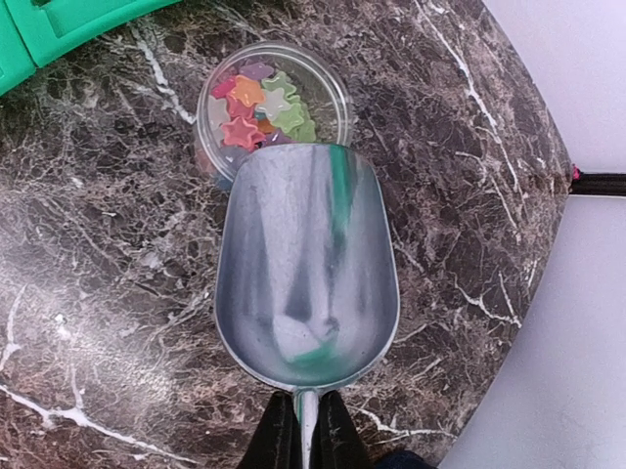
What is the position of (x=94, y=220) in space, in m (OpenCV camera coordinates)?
(-0.130, -0.009, 0.180)

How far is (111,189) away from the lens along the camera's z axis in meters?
0.18

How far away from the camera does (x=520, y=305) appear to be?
38.0 cm

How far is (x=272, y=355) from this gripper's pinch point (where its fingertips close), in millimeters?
19

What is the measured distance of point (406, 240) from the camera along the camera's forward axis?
28.0 cm

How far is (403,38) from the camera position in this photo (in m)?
0.26

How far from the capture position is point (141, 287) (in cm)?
19.6

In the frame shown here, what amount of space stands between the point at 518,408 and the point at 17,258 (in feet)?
1.94

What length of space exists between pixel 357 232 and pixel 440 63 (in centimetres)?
26.9

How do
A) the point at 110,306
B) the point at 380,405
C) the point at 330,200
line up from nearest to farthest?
the point at 330,200
the point at 110,306
the point at 380,405

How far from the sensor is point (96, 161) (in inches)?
6.97

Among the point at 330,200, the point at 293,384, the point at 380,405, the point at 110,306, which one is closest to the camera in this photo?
the point at 293,384

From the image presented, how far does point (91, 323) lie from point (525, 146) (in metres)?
0.49

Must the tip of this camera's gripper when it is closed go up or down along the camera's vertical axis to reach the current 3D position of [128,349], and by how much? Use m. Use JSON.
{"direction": "down", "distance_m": 0.024}

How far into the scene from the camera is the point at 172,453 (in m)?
0.21

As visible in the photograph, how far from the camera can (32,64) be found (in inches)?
4.53

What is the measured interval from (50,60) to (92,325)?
16.0 cm

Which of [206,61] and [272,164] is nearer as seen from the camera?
[272,164]

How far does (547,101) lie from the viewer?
0.39 m

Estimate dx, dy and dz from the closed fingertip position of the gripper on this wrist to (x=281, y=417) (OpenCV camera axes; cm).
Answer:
(-0.6, -0.8, -2.1)

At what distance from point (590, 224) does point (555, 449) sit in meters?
0.38

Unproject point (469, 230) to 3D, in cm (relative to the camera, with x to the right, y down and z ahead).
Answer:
(17.1, -0.5, 31.6)

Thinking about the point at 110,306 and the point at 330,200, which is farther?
the point at 110,306

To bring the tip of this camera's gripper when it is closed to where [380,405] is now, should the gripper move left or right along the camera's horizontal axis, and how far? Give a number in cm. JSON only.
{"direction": "right", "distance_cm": 7.4}

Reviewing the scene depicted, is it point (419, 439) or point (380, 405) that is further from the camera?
point (419, 439)

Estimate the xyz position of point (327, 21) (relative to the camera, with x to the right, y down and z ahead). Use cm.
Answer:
(1.9, -17.3, 23.2)

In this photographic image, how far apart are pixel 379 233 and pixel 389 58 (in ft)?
0.71
